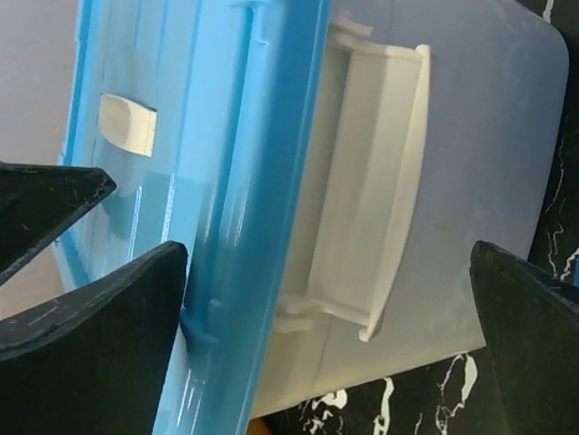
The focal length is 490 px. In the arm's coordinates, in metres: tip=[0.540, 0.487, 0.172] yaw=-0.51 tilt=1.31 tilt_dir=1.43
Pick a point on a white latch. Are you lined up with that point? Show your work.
White latch: pixel (369, 199)
Where the gripper would land if lowered vertically: (330, 256)
Gap right in the picture ≈ 0.007 m
Gap up in the picture ≈ 0.018 m
Picture right, in the arm's axes = (cos(yaw), sin(yaw)) = (cos(-0.51), sin(-0.51)) = (0.873, -0.488)
Picture up, in the arm's axes = (-sin(yaw), cos(yaw)) = (0.488, 0.873)
Move = gap right × picture right + gap up × picture up = 0.007 × (0.873, -0.488) + 0.018 × (0.488, 0.873) = (0.015, 0.012) m
Goal = tip + move = (0.540, 0.487) + (0.015, 0.012) = (0.555, 0.499) m
Length of the move = √(0.015² + 0.012²) = 0.019 m
Lined up (within 0.02 m)? 0.019 < 0.02, so yes
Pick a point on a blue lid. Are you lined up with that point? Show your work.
Blue lid: pixel (203, 16)
Where the gripper would land if lowered vertically: (330, 256)
Gap right in the picture ≈ -0.012 m
Gap up in the picture ≈ 0.076 m
Picture right, in the arm's axes = (cos(yaw), sin(yaw)) = (cos(-0.51), sin(-0.51)) = (0.873, -0.488)
Picture up, in the arm's axes = (-sin(yaw), cos(yaw)) = (0.488, 0.873)
Move = gap right × picture right + gap up × picture up = -0.012 × (0.873, -0.488) + 0.076 × (0.488, 0.873) = (0.027, 0.072) m
Goal = tip + move = (0.540, 0.487) + (0.027, 0.072) = (0.567, 0.559) m
Length of the move = √(0.027² + 0.072²) = 0.077 m
Lined up (within 0.02 m)? 0.077 ≥ 0.02, so no
